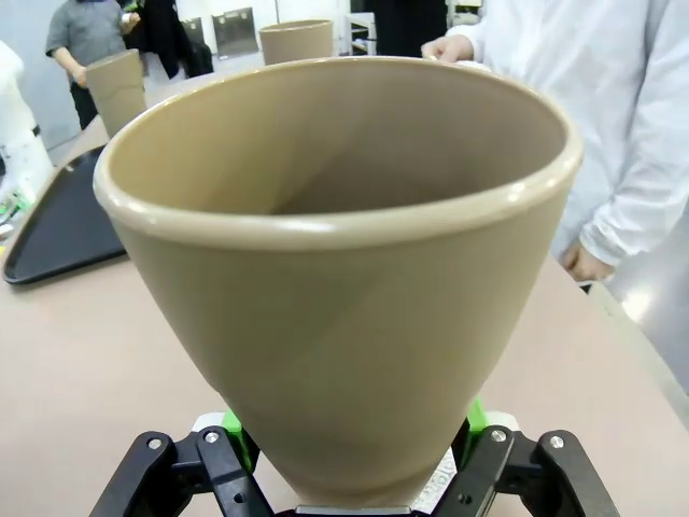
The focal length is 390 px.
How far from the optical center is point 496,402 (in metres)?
0.22

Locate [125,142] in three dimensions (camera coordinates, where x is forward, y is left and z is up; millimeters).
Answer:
(70, 47, 27)

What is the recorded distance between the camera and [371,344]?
60 mm

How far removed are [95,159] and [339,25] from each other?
4.16m

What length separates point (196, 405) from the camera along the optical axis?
0.23 metres

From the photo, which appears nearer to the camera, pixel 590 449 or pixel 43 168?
pixel 590 449

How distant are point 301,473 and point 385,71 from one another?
11.6 cm

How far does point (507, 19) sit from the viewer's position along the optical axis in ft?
1.53

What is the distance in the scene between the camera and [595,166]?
473 millimetres

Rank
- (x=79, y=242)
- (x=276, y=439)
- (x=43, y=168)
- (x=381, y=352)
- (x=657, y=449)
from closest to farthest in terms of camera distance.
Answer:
(x=381, y=352), (x=276, y=439), (x=657, y=449), (x=79, y=242), (x=43, y=168)

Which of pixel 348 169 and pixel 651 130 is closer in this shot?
pixel 348 169

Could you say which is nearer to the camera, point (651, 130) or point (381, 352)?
point (381, 352)

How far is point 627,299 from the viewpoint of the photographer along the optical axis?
141.5cm

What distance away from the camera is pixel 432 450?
0.10 meters

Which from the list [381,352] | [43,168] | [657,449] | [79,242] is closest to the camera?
[381,352]

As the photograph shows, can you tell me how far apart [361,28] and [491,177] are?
3.65 metres

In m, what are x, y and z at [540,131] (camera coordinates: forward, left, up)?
(0.071, -0.040, 0.029)

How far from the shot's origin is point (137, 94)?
1.510 ft

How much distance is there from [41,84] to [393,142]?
4507mm

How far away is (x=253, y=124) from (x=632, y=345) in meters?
1.66

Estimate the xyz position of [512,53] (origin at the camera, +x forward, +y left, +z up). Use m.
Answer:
(0.480, -0.246, 0.327)

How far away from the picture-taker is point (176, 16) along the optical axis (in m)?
2.89
